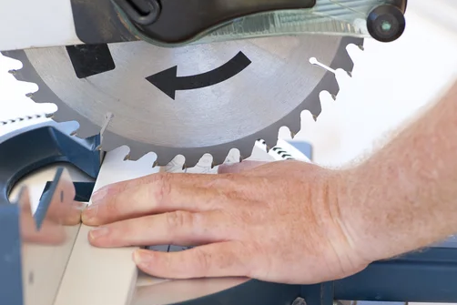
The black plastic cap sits 30.9 in from the camera.
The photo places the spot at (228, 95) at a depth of 33.1 in.
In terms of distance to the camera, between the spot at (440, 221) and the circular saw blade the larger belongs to the circular saw blade.
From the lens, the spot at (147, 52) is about 32.3 in away.
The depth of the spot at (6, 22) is 30.6 in.
